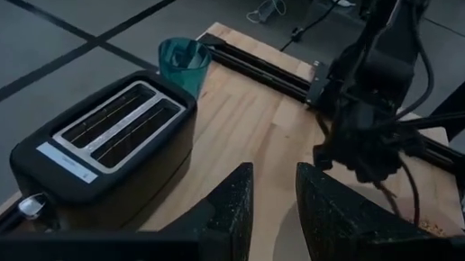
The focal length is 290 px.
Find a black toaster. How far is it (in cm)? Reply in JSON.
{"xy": [95, 164], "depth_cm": 32.2}
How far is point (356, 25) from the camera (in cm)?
337.6
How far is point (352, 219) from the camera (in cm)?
6.5
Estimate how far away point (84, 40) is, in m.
1.957
